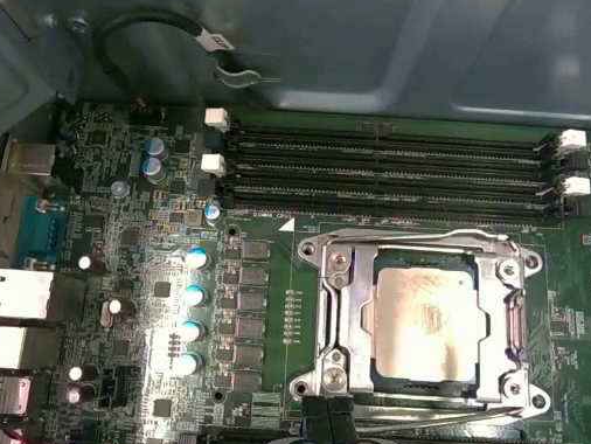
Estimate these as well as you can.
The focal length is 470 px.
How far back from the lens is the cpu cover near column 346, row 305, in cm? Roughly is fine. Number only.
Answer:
18
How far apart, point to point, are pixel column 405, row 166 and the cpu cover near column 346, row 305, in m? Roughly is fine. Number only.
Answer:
0.07
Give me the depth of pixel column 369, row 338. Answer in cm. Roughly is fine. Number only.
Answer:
18
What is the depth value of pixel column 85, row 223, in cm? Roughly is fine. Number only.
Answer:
19
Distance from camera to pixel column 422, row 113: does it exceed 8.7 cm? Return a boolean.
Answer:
true
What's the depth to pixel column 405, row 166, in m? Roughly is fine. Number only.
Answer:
0.20
